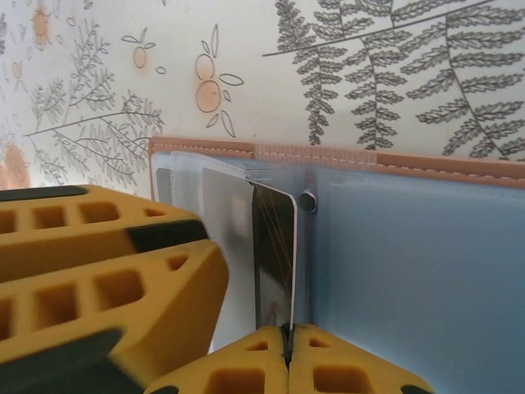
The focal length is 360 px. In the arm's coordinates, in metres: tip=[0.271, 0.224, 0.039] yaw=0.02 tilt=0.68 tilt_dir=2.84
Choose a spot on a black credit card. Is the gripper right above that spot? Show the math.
Black credit card: at (272, 257)
Where the gripper would land: (337, 307)
Error right in the picture ≈ -0.017 m
Error up in the picture ≈ 0.017 m
Picture right, in the arm's axes = (cos(yaw), sin(yaw)) = (cos(0.02), sin(0.02)) = (1.000, 0.020)
Picture up, in the arm's axes = (-sin(yaw), cos(yaw)) = (-0.020, 1.000)
Move = error right × picture right + error up × picture up = -0.017 × (1.000, 0.020) + 0.017 × (-0.020, 1.000) = (-0.017, 0.017) m
Target = tip + move = (0.271, 0.224) + (-0.017, 0.017) = (0.254, 0.241) m
Length of the move = √((-0.017)² + 0.017²) = 0.024 m
Lined up (within 0.02 m)? 0.024 ≥ 0.02, so no
